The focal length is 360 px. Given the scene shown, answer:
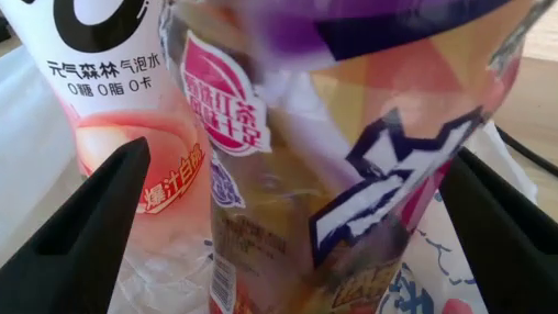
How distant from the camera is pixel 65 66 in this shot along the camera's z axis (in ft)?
0.313

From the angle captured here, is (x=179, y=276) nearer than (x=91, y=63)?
No

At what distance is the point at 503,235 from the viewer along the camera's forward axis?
86mm

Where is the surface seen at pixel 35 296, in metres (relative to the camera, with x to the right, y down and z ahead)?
(-0.042, 0.024, 0.060)

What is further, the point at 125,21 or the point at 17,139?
the point at 17,139

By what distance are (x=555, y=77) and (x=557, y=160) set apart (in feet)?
0.364

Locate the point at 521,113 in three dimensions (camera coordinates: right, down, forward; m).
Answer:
(0.173, -0.031, 0.264)

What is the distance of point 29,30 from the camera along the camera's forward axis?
0.089 metres

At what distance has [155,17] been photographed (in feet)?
0.310

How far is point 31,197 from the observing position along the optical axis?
147 mm

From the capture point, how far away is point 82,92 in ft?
0.333

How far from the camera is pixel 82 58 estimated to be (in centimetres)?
9.3

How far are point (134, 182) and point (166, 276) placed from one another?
7.4cm

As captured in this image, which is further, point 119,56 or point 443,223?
point 443,223

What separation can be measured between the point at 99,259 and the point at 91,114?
5.0cm

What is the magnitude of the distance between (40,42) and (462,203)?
0.403ft

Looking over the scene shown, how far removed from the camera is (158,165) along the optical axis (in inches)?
5.01
